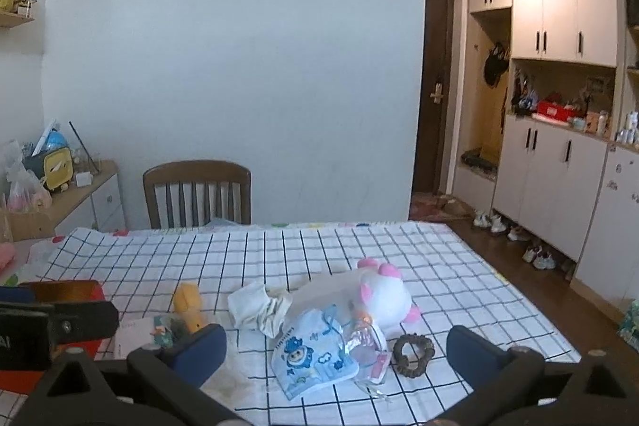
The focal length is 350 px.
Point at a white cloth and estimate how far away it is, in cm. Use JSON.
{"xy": [253, 310], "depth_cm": 46.7}
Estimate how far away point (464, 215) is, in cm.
297.4
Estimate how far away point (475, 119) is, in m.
3.04
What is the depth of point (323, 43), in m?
1.23
